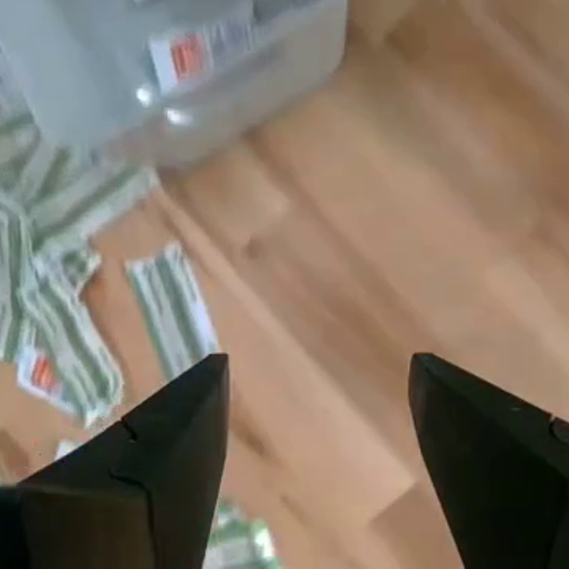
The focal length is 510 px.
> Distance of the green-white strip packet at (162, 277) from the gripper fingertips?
7.1 inches.
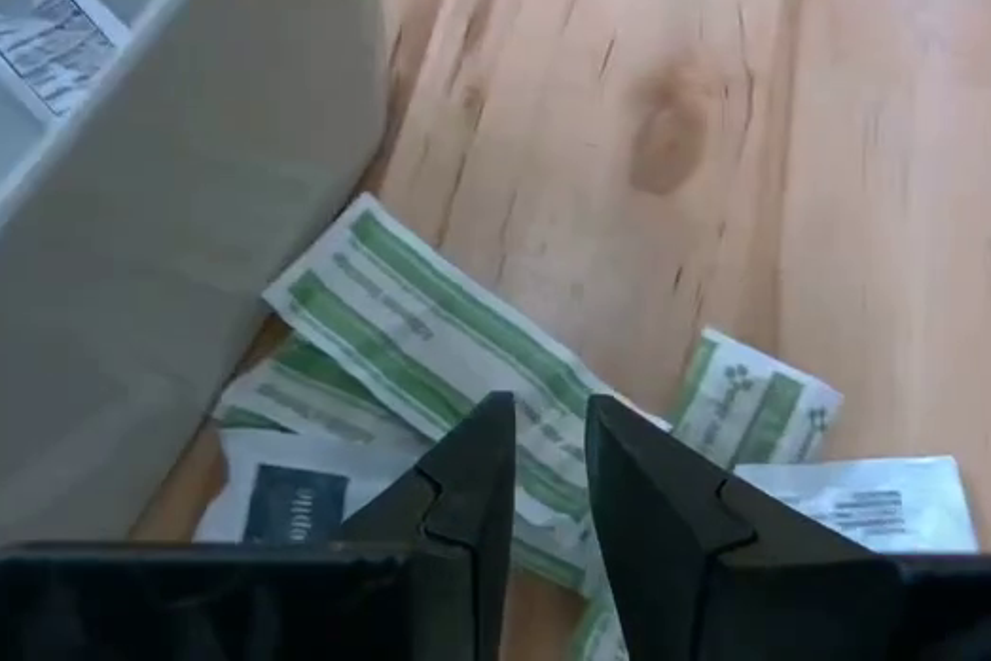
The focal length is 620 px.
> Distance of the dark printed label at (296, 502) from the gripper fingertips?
2.2 inches.
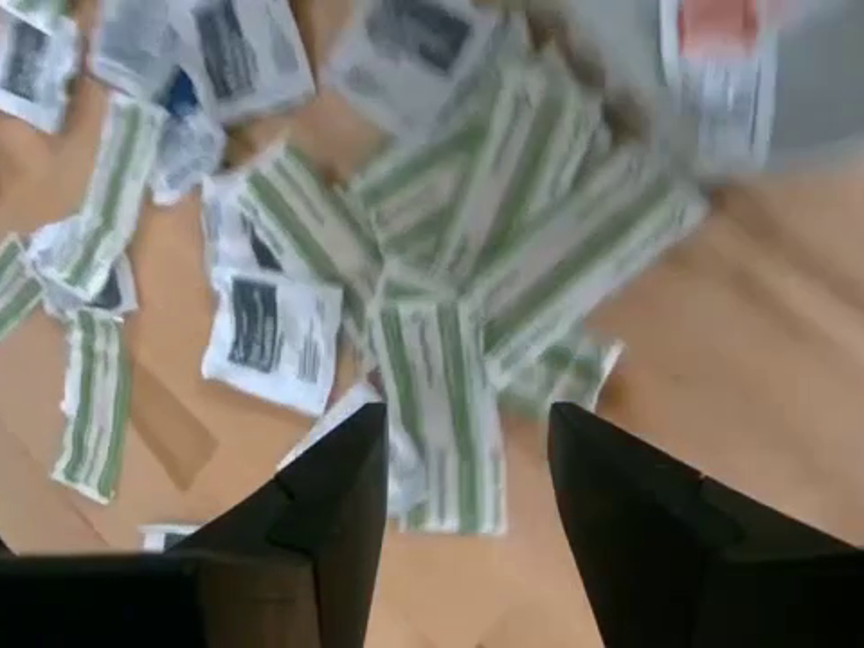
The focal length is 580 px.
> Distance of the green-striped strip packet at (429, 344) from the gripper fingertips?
3.7 inches.
